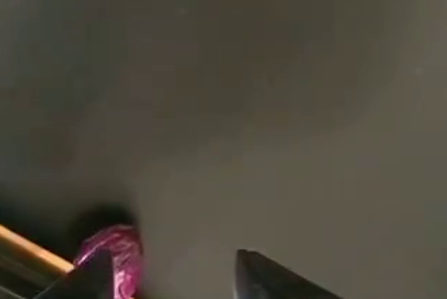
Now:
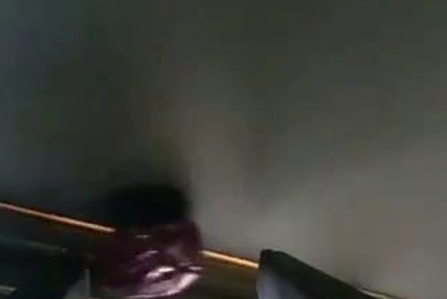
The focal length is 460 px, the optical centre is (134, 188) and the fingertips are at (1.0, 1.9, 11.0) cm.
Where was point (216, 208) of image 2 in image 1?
[152, 236]
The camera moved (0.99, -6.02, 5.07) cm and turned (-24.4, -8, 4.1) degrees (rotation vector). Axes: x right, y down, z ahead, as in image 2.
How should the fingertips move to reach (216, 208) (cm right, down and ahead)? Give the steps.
Same point in image 1: (152, 236)
Lens distortion: small
Without the rotation = (152, 236) rotated by (24.4, 8, -4.1) degrees = (217, 30)
Disparity in y = 30 - 208 = -178 px
Pixels from centre = 30 - 188 = -158 px
Depth = (focal length * move down - pixels from centre * move ahead) / disparity = (460 * (-6.02) - (-158) * 5.07) / (-178) = (-2769.2 - (-801.06)) / (-178) = -1968.14 / (-178) = 11.1 cm
Right of the camera = (x - centre x) * depth / focal length = (216 - 134) * 11.1 / 460 = 2.0 cm
Down from the camera = (y - centre y) * depth / focal length = (208 - 188) * 11.1 / 460 = 0.5 cm
From the fingertips = (right, down, depth) - fingertips = (2.0, 0.5, 11.1) - (1.0, 1.9, 11.0) = (1.0, -1.4, 0.1) cm
Between the fingers? maybe
